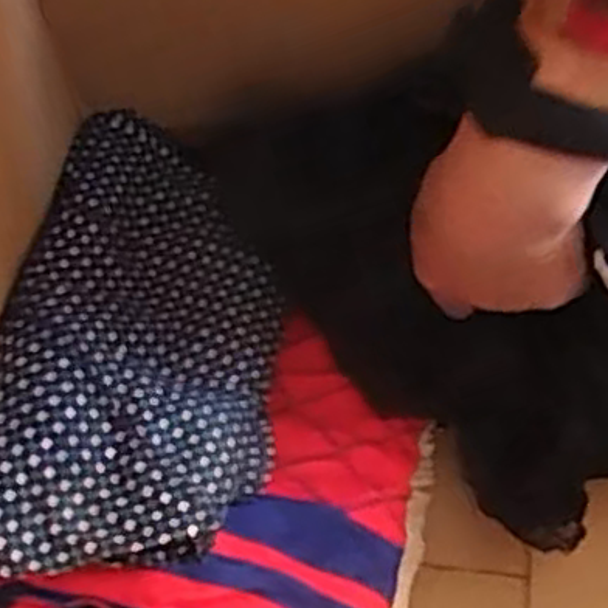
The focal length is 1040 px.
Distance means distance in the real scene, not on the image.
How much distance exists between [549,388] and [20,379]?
237mm

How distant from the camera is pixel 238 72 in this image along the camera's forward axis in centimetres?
49.0

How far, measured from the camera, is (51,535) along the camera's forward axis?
1.330 ft

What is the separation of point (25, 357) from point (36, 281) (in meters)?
0.043

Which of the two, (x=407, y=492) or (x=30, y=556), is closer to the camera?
(x=30, y=556)

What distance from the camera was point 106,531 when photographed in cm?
41.0

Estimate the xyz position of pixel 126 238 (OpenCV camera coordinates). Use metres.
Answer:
(-0.086, -0.032, 0.509)

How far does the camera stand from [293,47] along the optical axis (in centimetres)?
47.3

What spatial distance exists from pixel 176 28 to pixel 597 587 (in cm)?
36.8

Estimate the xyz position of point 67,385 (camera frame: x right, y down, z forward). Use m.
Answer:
(-0.098, 0.034, 0.432)

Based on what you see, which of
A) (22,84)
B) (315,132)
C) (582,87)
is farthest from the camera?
(315,132)

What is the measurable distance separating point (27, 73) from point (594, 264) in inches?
10.07

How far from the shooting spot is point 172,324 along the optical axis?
490 millimetres

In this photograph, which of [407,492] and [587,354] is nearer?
[587,354]

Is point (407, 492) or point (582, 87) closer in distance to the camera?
point (582, 87)

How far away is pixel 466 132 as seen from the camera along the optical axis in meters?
0.371

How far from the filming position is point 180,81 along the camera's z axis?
498 mm

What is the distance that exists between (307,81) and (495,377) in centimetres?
16.6

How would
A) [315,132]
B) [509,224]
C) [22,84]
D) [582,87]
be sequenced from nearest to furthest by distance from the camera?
1. [582,87]
2. [509,224]
3. [22,84]
4. [315,132]

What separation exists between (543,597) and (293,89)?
30.5cm

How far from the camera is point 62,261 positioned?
1.570 ft

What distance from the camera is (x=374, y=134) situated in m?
0.493

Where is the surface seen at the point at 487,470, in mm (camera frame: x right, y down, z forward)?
(92, 83, 517)
